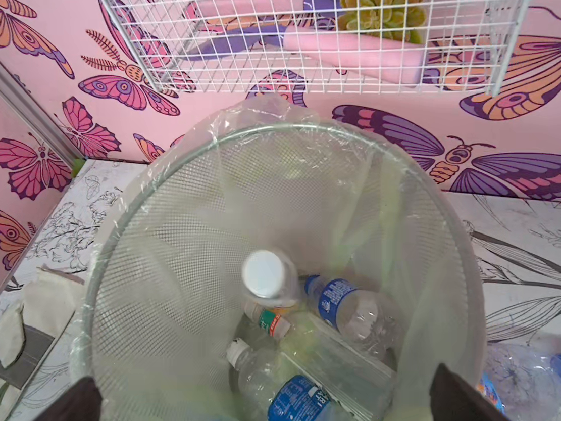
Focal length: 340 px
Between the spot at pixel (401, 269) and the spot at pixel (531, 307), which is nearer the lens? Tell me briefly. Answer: The spot at pixel (401, 269).
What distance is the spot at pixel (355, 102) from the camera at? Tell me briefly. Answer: That's 484 mm.
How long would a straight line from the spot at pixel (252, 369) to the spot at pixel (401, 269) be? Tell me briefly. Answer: My estimate is 218 mm.
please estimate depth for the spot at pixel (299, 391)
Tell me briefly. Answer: 381 mm, roughly.
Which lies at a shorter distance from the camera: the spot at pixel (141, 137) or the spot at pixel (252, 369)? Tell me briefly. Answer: The spot at pixel (252, 369).
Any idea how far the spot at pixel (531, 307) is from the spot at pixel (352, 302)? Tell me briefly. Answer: I get 243 mm.
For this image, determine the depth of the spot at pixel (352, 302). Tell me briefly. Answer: About 393 mm.
